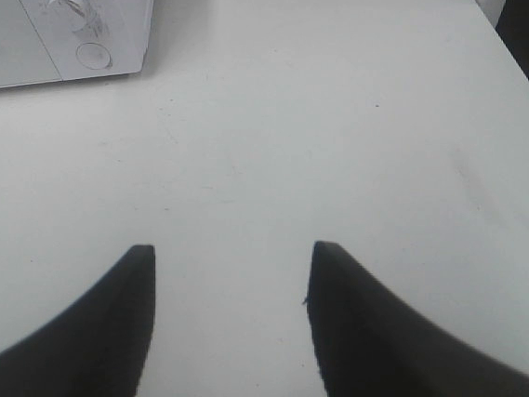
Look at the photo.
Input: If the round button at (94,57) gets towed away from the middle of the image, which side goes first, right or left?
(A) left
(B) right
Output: A
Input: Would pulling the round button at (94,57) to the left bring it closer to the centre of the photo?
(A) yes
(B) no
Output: B
